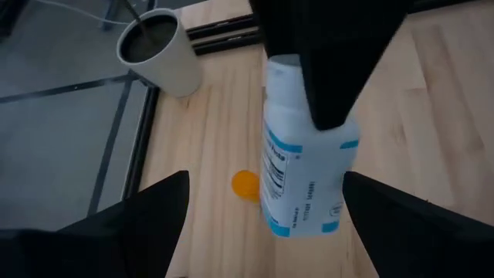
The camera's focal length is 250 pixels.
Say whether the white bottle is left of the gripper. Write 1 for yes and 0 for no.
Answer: 0
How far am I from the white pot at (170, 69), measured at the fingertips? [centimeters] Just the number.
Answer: 42.3
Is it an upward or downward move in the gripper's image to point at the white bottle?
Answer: up
